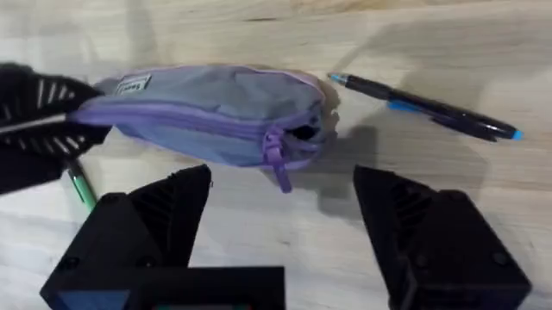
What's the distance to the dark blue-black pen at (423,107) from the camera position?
24.6 cm
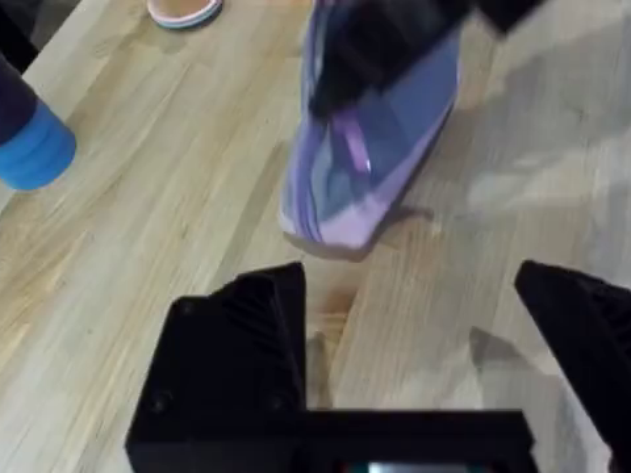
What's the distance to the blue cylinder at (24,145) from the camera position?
38.5 cm
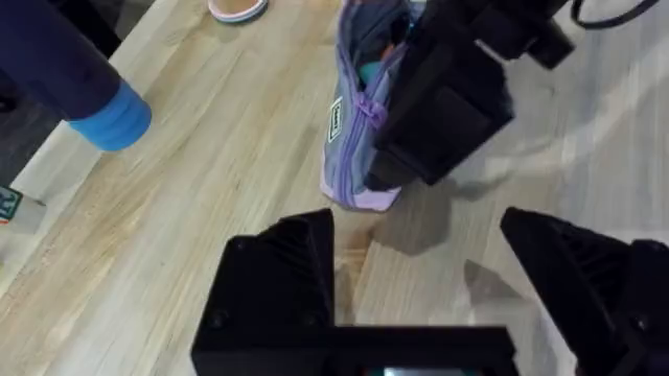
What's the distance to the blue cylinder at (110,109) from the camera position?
38.7 cm
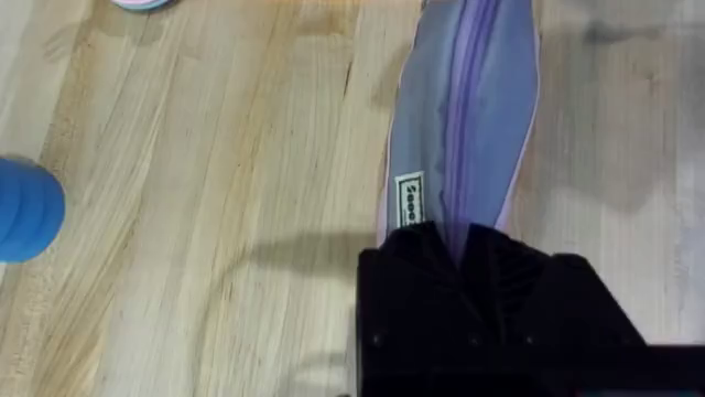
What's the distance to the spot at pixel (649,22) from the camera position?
28.6 cm
